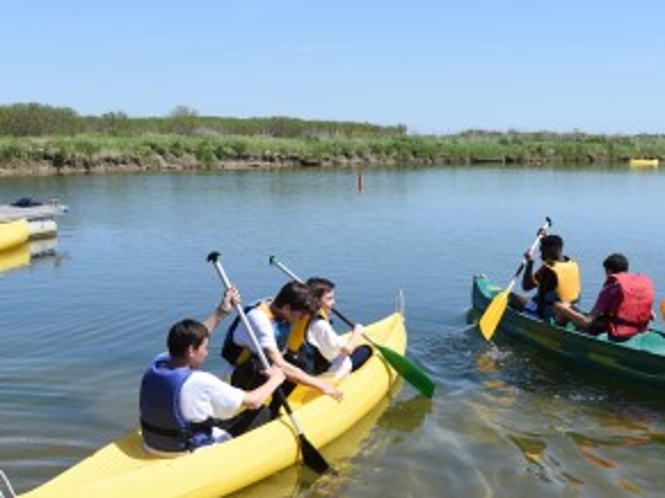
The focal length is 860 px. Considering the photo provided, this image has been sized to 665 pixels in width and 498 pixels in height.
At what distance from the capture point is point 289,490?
21.8 ft

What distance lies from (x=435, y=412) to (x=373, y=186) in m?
29.0

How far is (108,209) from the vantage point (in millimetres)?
28464

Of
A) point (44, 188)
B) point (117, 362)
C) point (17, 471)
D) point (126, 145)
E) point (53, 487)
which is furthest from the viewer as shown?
point (126, 145)

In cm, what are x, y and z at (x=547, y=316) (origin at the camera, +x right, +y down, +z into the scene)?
(266, 83, 1046)

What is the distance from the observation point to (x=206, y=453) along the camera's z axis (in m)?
6.20

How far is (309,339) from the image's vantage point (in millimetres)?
8155

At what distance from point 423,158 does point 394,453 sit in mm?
49691

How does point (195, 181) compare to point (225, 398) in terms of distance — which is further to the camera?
point (195, 181)

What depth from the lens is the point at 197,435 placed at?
631 cm

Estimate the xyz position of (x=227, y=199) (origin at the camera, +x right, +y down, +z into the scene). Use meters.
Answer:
(-3.45, -1.63, 30.52)

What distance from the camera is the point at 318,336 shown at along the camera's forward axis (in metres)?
8.04

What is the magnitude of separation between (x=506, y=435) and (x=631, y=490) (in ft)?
5.14

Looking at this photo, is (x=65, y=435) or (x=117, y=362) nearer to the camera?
(x=65, y=435)

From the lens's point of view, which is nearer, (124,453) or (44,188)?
(124,453)

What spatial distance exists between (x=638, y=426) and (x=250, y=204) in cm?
2228

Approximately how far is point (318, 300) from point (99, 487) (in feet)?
9.41

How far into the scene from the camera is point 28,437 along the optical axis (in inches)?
306

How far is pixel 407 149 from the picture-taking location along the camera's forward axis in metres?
55.2

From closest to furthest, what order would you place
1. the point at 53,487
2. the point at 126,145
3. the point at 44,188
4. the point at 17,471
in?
the point at 53,487 < the point at 17,471 < the point at 44,188 < the point at 126,145

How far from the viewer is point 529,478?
6.65 metres

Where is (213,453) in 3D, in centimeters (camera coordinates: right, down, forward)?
(-83, 145, 624)

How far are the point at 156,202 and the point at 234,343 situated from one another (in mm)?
22883
